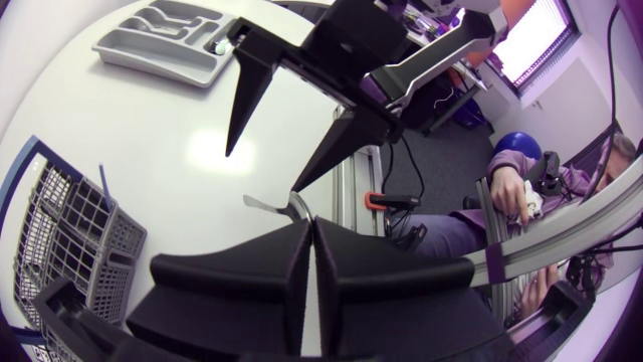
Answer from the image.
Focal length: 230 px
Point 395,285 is 11.9 in above the table.
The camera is 13.3 in above the table.
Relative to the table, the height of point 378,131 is 9.0 in.
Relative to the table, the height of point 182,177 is 0.0 in.
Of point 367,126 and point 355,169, point 355,169 is lower.
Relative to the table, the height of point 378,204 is 1.9 in.
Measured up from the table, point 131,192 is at 0.0 in.
